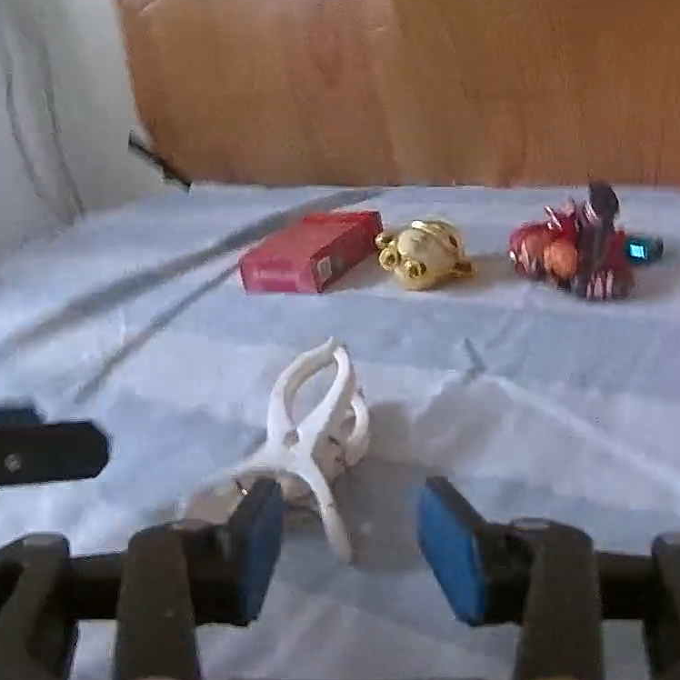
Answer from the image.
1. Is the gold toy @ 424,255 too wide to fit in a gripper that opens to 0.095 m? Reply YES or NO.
NO
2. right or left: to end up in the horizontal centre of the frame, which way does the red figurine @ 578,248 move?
Left
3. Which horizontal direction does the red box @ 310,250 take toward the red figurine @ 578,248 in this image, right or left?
Right
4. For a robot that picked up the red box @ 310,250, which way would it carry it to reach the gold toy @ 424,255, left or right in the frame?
Right
